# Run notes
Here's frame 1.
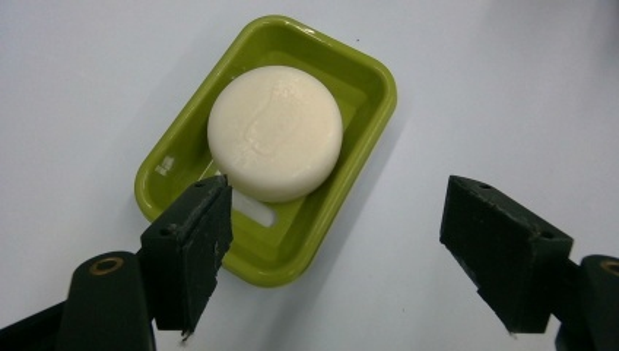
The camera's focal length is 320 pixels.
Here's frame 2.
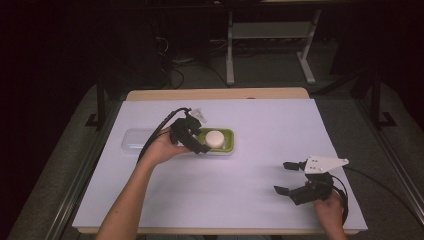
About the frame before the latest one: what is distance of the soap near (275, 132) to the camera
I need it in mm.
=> Close to 149 millimeters.
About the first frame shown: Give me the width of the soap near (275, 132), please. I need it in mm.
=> About 65 millimeters.
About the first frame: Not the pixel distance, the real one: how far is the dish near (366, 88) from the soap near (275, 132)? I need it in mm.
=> My estimate is 67 millimeters.
